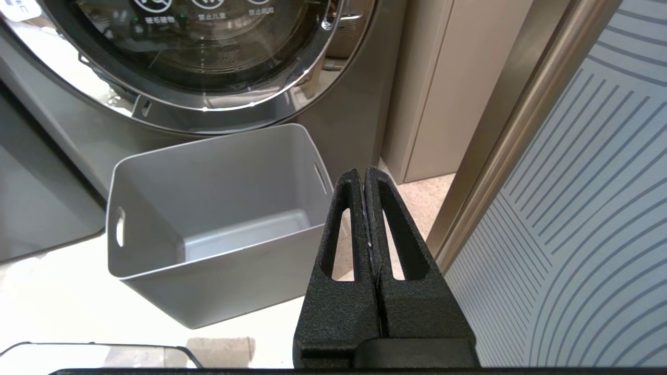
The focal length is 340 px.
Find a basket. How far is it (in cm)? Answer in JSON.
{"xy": [219, 223], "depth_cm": 82.3}
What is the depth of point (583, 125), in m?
0.28
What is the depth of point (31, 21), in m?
0.44
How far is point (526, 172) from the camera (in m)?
0.36
